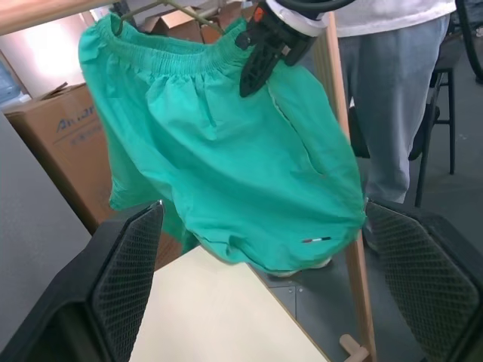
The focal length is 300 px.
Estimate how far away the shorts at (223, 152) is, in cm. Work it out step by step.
Real span ≈ 27.2 cm
Edge pixels: (216, 42), (231, 263)
Apparent span = √((231 - 216)² + (263 - 42)²) = 222 px
Distance = focal length × real span / apparent span = 300 × 27.2 / 222 = 36.8 cm
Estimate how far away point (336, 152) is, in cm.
36.8
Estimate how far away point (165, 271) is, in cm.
38.6
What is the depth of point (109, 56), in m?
0.400
